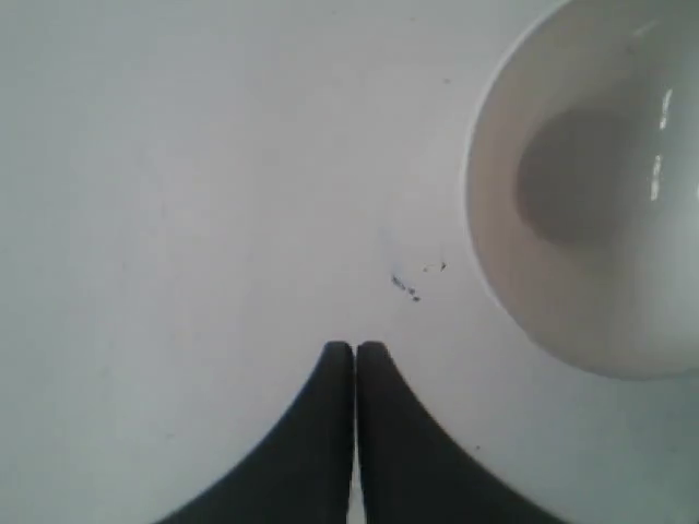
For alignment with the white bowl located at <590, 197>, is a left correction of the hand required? No
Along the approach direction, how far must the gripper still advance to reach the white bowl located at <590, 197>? 10.3 cm
